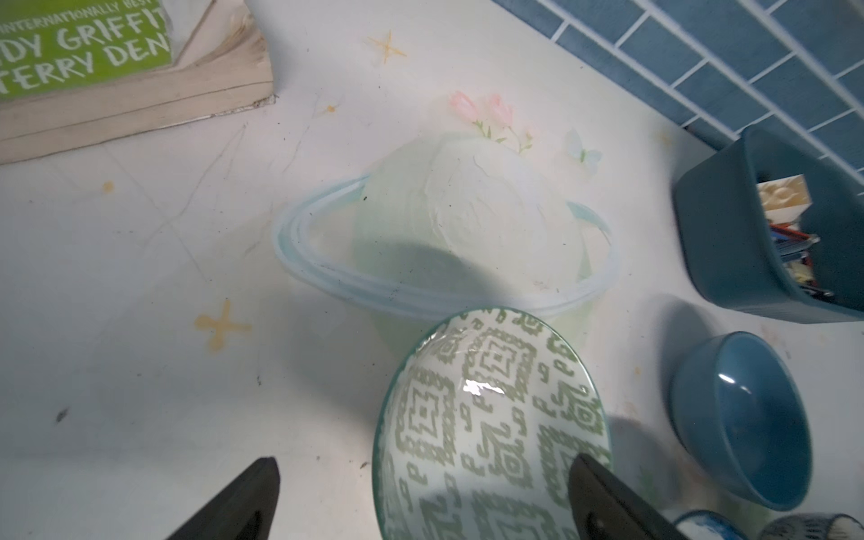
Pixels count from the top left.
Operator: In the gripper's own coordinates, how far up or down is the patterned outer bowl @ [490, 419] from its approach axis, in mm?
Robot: Move the gripper 50 millimetres down.
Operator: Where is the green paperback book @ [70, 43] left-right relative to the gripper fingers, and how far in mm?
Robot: My estimate is 146 millimetres left.
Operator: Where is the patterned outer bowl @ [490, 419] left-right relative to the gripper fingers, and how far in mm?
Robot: My estimate is 39 millimetres right.
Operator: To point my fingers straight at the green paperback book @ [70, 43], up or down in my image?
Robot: Move the hand up.
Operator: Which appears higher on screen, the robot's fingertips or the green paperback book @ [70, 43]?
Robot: In the picture, the green paperback book @ [70, 43] appears higher than the robot's fingertips.
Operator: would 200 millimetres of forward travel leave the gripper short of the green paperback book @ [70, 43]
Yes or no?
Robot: No.
